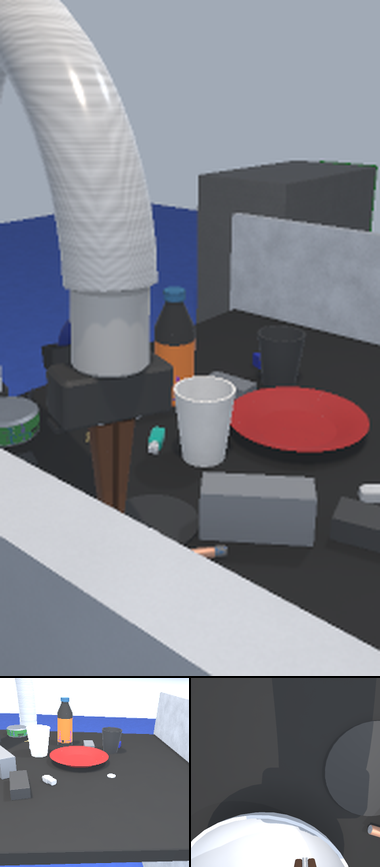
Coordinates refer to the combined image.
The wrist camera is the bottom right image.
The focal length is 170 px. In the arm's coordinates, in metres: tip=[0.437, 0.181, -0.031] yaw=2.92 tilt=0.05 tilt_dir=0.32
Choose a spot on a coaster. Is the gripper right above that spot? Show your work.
Coaster: pixel (374, 768)
Where the gripper would land: (305, 831)
Gap right in the image ≈ 0.071 m
Gap up in the image ≈ 0.065 m
Image right, in the arm's axes = (cos(yaw), sin(yaw)) = (cos(2.92), sin(2.92)) = (-0.976, 0.220)
Image up, in the arm's axes = (-sin(yaw), cos(yaw)) = (-0.220, -0.976)
Move = gap right · image right + gap up · image up = 0.071 · (-0.976, 0.220) + 0.065 · (-0.220, -0.976) = (-0.084, -0.048) m
Target = tip + move = (0.437, 0.181) + (-0.084, -0.048) = (0.353, 0.133) m
Distance to move = √((-0.084)² + (-0.048)²) = 0.097 m
Lined up (within 0.02 m)? 0.097 ≥ 0.02, so no
